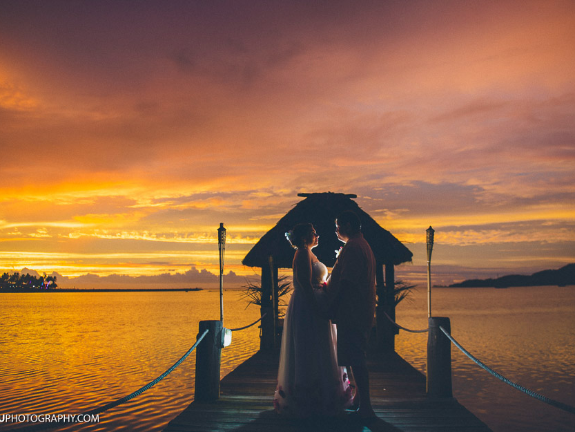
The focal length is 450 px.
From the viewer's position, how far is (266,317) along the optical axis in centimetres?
1149

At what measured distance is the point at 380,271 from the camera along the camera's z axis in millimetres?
11594

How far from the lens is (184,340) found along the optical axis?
24.3 m

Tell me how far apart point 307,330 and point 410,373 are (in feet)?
14.2

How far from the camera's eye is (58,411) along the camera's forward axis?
983cm

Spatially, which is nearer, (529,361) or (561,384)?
(561,384)

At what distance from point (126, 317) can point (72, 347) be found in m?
27.7

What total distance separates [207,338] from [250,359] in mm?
4759

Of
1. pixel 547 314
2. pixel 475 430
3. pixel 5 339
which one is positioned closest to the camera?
pixel 475 430

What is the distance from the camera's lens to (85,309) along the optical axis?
241 feet

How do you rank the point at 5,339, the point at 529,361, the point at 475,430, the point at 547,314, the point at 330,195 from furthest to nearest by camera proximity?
the point at 547,314 → the point at 5,339 → the point at 529,361 → the point at 330,195 → the point at 475,430

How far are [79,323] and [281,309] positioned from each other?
1291 inches

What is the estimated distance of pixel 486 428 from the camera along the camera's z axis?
4667 mm

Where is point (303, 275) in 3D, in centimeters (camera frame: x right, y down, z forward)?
(17, 62, 470)

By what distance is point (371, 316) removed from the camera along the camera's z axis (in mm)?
4651

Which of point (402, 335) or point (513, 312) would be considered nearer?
point (402, 335)

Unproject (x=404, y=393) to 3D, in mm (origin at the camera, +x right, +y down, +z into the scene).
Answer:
(1705, 2594, 6560)

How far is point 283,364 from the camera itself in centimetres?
487

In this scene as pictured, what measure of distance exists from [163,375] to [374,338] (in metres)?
6.95

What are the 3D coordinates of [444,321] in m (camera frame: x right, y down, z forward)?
(2.04, 1.37, 5.84)

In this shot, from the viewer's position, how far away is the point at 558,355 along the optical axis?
18.9m

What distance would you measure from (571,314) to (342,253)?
5297 cm

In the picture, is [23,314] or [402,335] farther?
[23,314]
